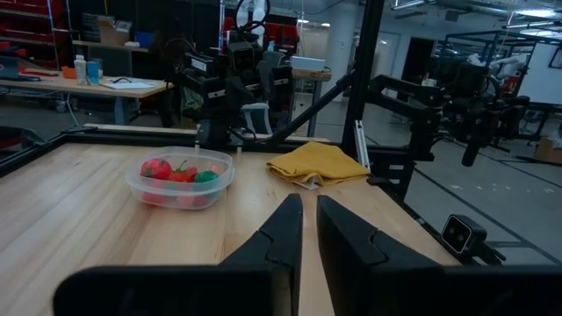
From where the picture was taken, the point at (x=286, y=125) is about 76.7 cm away.
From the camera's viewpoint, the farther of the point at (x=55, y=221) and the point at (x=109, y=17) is the point at (x=109, y=17).
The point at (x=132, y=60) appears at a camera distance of 314.8 cm.
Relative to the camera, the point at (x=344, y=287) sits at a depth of 7.5 cm.
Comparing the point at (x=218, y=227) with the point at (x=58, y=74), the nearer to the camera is the point at (x=218, y=227).
